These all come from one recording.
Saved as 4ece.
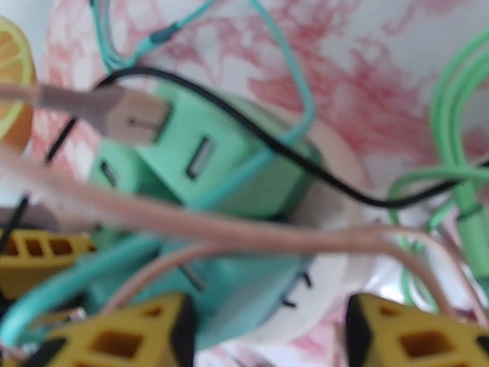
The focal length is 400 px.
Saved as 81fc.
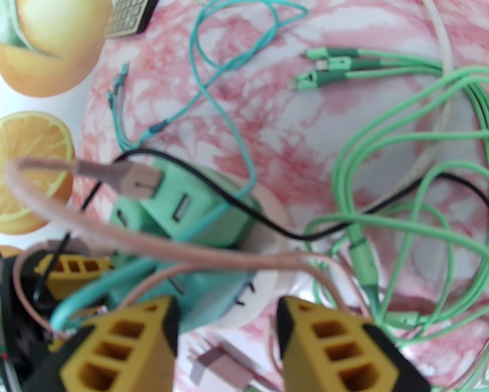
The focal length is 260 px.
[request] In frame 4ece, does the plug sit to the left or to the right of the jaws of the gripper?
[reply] Left.
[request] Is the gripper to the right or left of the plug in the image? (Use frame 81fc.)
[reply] Right.
